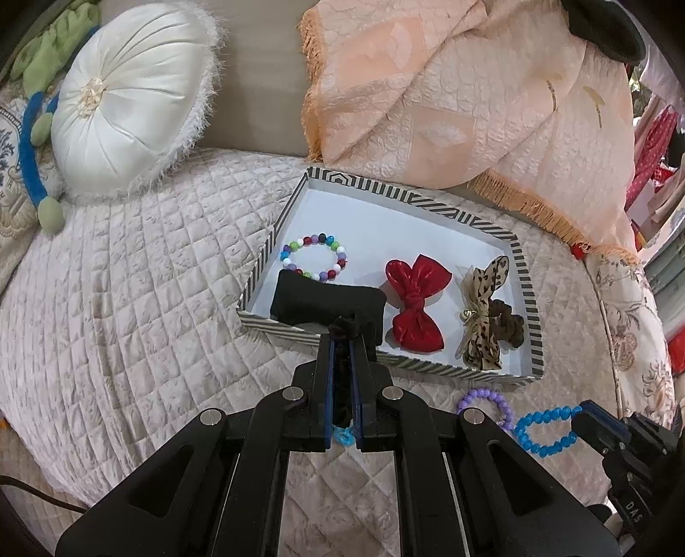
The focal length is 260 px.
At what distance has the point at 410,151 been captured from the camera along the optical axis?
1.233 ft

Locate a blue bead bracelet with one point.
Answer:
[523, 435]

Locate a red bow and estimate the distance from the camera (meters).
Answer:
(418,309), 0.259 meters

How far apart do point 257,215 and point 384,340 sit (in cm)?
22.3

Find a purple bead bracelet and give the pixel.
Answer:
(484, 396)

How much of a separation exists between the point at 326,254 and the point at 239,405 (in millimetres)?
187

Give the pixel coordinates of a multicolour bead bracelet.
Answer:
(315, 257)

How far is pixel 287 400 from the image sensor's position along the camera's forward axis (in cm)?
7.6

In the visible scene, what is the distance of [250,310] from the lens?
0.811 ft

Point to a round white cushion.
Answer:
(129, 99)

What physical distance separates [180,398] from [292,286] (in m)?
0.150

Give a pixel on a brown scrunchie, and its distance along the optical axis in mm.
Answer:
(512,321), 262 mm

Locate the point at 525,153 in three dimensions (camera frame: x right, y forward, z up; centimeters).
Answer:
(31.1, 32.1, 21.2)

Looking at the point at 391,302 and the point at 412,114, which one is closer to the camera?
the point at 391,302

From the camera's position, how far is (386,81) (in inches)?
11.40

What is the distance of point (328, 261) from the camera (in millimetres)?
298

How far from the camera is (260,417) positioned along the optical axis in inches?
2.67

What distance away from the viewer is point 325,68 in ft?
0.945

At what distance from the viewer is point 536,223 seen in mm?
432

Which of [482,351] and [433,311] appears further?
[433,311]

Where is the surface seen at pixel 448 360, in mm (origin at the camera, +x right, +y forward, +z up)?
(115, 253, -84)

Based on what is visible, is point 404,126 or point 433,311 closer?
point 433,311

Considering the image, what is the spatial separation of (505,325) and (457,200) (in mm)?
261
